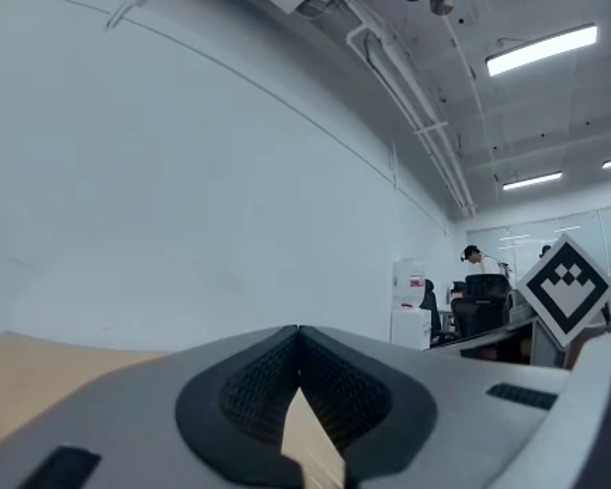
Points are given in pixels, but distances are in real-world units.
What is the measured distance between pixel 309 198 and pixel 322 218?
157 millimetres

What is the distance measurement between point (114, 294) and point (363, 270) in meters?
1.525

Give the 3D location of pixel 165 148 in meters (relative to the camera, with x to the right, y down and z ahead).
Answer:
(-0.584, -0.392, 0.724)

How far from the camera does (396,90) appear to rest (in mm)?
1633

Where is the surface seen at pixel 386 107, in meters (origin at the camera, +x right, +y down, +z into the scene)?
(1.150, -1.873, 2.487)

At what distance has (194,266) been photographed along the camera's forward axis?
31.17 inches

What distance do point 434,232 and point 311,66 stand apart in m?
3.183

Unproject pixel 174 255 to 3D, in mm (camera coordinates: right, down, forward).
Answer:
(-504, 48, 742)

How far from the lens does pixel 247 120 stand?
40.07 inches

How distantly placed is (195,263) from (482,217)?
6116mm

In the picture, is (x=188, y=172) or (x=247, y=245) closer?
(x=188, y=172)

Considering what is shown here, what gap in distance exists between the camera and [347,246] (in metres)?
1.524

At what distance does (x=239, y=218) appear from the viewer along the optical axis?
0.951m

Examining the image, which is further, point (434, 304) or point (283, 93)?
point (434, 304)

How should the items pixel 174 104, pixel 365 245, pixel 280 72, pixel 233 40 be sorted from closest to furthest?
pixel 174 104, pixel 233 40, pixel 280 72, pixel 365 245

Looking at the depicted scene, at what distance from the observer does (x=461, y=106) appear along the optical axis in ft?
8.833

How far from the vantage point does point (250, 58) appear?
105.3 centimetres

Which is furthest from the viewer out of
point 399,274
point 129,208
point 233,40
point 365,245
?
point 399,274

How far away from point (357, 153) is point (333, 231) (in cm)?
87.2

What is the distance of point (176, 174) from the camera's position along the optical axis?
29.78 inches

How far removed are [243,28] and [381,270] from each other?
7.294ft

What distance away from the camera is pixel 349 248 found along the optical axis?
1.529 meters
